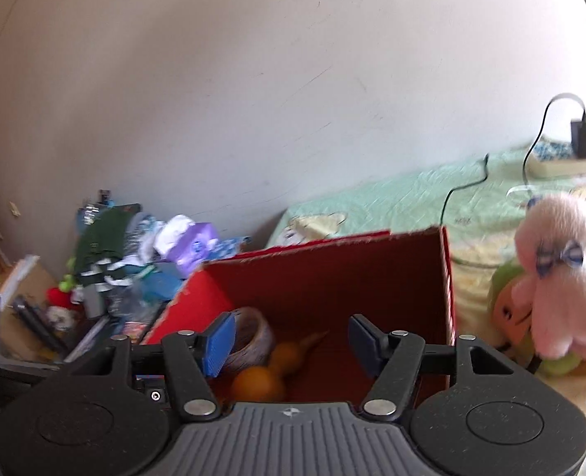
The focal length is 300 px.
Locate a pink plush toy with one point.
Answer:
(561,272)

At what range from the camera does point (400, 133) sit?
589 mm

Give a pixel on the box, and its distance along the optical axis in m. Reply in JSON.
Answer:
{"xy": [335, 275], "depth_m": 0.313}

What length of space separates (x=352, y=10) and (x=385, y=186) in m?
0.38

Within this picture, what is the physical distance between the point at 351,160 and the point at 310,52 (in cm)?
25.0

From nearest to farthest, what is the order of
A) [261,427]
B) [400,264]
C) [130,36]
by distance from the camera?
1. [261,427]
2. [400,264]
3. [130,36]

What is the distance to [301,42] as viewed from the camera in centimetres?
52.6

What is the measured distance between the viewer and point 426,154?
598mm

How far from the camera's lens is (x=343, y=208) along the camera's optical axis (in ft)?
2.07

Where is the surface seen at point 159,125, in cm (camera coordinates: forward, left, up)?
(70.7, 34.4, 29.1)

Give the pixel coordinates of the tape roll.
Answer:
(250,338)

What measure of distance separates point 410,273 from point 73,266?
0.80 m

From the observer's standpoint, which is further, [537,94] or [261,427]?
[537,94]

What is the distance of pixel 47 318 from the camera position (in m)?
0.77

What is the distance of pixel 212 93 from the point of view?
2.071 feet

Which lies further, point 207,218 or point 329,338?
point 207,218

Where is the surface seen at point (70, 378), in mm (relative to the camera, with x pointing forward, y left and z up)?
(54, 53, -33)

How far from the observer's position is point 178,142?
727 millimetres

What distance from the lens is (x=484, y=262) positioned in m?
0.35

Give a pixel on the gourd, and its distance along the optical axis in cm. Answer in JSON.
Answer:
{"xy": [271, 373], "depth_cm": 30.5}

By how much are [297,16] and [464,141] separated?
428 millimetres
